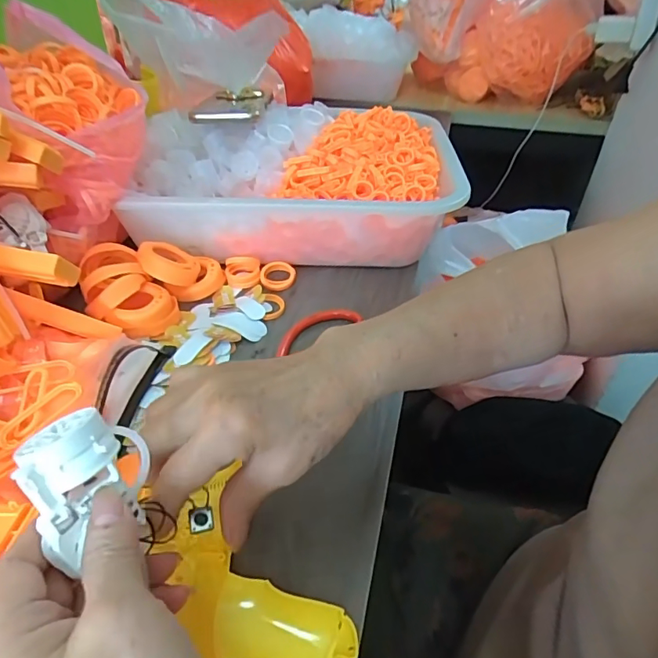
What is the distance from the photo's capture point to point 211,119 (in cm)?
52.3

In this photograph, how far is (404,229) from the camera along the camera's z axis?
0.480 meters

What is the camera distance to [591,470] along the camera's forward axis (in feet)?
2.010

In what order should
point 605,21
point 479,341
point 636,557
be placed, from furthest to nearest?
point 605,21 > point 479,341 > point 636,557

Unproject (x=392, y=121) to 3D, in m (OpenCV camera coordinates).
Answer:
(0.073, -0.240, 0.570)

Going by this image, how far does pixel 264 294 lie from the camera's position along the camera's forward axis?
475 mm

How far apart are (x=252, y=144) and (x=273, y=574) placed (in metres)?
0.425

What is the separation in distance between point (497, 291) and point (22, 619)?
0.923 ft

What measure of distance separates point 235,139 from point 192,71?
12.4cm

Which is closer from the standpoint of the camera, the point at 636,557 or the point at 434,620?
the point at 636,557

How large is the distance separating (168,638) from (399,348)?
0.170 m

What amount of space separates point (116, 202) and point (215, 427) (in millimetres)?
311

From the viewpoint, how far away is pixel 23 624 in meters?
0.166

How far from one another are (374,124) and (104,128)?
11.19 inches

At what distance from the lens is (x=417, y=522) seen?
0.444 m

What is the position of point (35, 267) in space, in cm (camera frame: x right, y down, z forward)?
(-20.3, -4.3, 34.2)

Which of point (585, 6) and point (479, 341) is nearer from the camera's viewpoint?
point (479, 341)

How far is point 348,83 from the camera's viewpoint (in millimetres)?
956

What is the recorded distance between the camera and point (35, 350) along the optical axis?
1.213 feet

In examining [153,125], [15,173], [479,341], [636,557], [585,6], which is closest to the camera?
[636,557]

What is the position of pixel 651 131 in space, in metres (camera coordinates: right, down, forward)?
(0.473, -0.289, 0.726)

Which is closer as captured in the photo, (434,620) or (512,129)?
(434,620)

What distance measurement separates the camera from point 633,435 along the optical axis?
0.709 ft
